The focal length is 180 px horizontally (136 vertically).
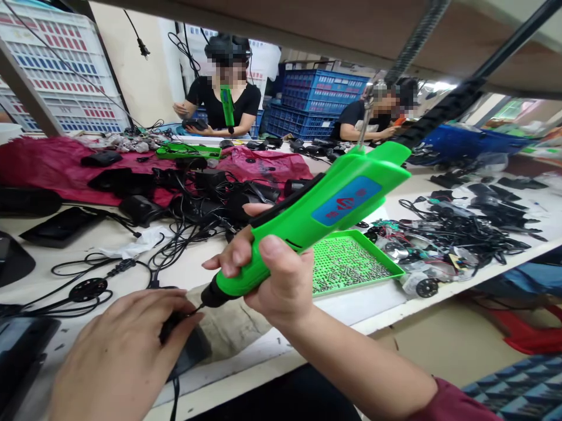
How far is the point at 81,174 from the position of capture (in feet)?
1.585

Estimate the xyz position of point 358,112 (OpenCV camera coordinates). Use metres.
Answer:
(0.539, -0.915, 1.383)

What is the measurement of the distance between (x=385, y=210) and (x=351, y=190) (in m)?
0.652

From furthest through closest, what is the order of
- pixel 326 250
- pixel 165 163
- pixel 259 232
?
1. pixel 165 163
2. pixel 326 250
3. pixel 259 232

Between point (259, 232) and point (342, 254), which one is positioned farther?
point (342, 254)

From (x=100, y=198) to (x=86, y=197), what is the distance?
3.1 centimetres

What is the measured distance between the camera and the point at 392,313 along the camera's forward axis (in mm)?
331

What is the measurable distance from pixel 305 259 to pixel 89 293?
349mm

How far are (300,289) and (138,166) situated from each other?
0.751 m

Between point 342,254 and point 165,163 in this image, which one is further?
point 165,163

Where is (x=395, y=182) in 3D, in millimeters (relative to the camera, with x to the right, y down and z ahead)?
(58, -19, 102)

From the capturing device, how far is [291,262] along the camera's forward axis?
0.109 m

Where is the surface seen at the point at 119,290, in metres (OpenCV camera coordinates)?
(-0.254, 0.167, 0.258)

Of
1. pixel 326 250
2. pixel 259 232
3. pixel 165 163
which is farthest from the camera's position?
pixel 165 163

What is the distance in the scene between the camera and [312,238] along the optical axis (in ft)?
0.396

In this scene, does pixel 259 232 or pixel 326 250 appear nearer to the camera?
pixel 259 232

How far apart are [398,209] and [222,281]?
71.7 cm

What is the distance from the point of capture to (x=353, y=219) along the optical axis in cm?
11.6

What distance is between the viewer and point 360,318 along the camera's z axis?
31.2cm

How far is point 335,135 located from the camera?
1576mm

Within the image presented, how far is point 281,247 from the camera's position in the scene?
114 millimetres

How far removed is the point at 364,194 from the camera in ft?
0.340

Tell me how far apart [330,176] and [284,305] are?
11.9 centimetres
